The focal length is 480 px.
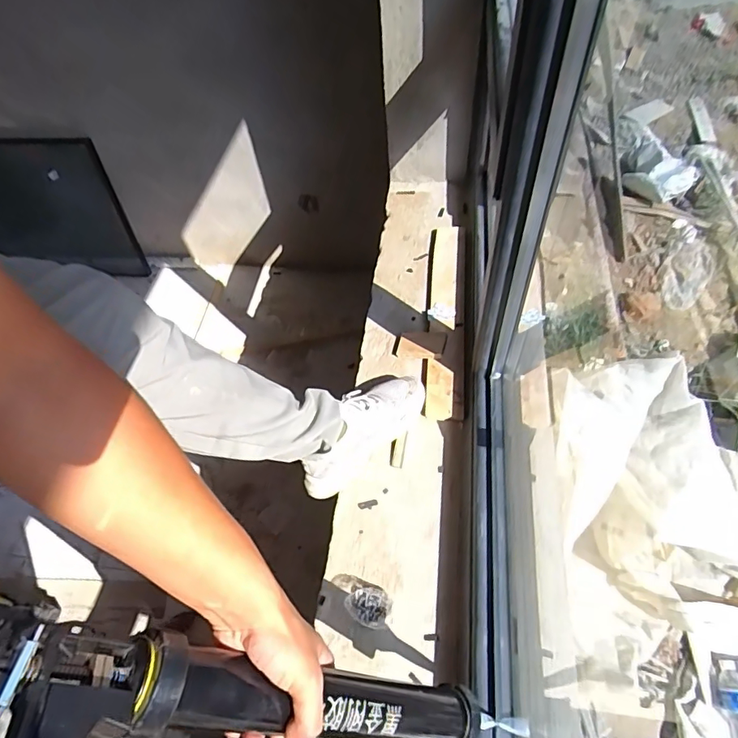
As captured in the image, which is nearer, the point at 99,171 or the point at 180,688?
the point at 180,688

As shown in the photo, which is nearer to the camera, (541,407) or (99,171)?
(541,407)

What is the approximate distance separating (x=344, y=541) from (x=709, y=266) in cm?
246.5

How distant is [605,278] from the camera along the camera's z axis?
3.935ft

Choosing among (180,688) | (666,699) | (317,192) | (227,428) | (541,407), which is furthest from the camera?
(317,192)

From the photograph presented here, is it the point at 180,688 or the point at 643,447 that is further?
the point at 643,447

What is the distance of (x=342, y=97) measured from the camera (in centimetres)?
148.0

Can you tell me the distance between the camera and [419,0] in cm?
98.7

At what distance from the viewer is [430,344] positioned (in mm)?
990

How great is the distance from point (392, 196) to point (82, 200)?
1523 millimetres

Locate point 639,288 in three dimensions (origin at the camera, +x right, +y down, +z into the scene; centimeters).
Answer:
(124.6, -37.2, 220.8)

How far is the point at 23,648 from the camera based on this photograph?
0.286 metres

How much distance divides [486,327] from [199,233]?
1832 millimetres

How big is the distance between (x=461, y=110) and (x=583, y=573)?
1.244 metres

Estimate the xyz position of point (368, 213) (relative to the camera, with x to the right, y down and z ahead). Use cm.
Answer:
(-0.2, -58.1, 179.5)

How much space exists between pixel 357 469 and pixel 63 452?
58.9 centimetres

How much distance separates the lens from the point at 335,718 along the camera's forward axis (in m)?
0.408

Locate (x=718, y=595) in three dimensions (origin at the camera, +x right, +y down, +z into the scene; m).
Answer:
(0.918, 0.596, 1.261)

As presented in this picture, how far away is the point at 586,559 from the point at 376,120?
1.390m

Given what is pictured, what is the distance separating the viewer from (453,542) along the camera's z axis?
77.5 cm

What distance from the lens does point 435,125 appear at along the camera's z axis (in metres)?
1.250

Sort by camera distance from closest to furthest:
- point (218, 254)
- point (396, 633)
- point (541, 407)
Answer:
point (396, 633), point (541, 407), point (218, 254)

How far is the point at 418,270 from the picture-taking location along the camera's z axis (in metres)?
1.165
